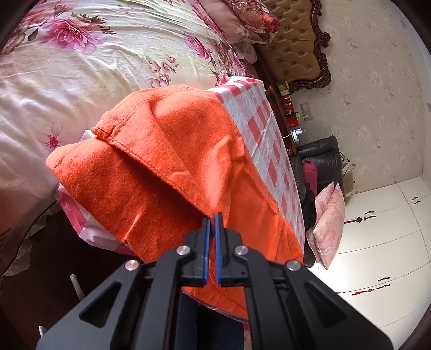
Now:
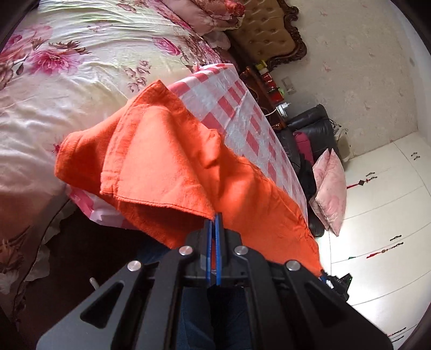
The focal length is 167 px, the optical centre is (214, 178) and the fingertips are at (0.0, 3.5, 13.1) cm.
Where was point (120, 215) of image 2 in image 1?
[114, 241]
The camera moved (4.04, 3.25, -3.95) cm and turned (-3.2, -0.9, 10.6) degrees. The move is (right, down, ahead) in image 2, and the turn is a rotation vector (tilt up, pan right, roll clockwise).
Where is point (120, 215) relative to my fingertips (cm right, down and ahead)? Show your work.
Same point in image 1: (114, 241)
Lens distortion: too large to triangulate
Depth ≈ 22.7 cm
Right of the camera ≈ -14.9 cm
Down from the camera ≈ 5.8 cm
Offset = (right, down, depth) - fingertips = (-14.9, 5.8, 22.7) - (0.0, 3.5, 13.1) = (-14.9, 2.3, 9.6) cm
Would closing now pinch that exact spot? no
